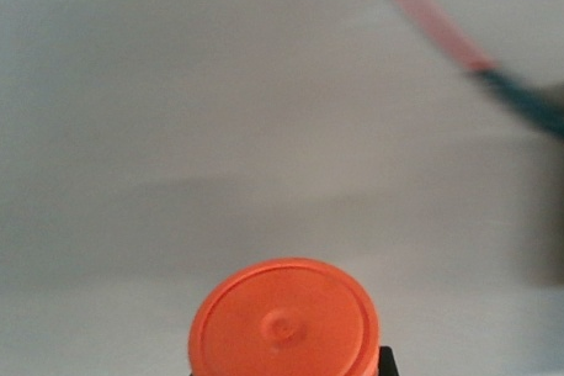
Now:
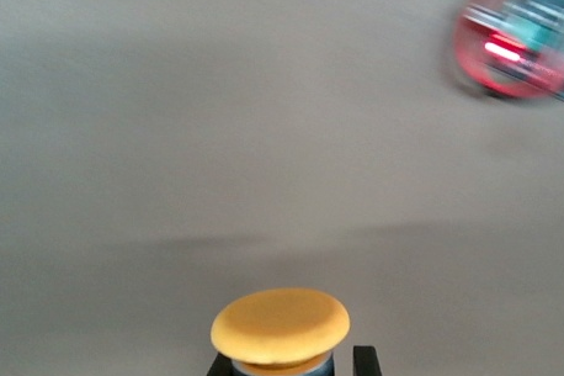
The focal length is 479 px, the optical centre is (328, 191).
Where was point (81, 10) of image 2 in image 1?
out of view
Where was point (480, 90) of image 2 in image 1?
out of view
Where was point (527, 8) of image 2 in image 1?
out of view
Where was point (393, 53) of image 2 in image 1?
out of view
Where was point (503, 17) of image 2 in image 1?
out of view
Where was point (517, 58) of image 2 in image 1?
out of view
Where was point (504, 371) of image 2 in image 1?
[152, 47]
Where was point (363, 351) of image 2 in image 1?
on the gripper
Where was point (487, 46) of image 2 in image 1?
out of view
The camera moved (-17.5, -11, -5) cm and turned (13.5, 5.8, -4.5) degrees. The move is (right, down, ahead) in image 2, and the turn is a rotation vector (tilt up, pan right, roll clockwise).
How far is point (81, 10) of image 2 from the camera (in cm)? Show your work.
Match in image 1: out of view, so can't triangulate
Depth ≈ 17.6 cm
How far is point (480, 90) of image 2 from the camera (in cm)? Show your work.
Match in image 1: out of view, so can't triangulate
Depth ≈ 19.7 cm
